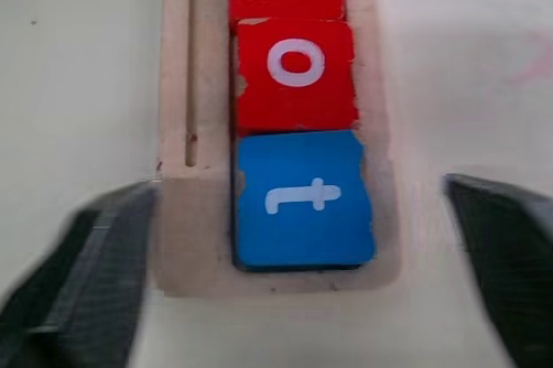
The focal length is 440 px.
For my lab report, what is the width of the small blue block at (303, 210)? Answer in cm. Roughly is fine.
3 cm
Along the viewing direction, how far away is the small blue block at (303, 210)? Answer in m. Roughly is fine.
0.10 m
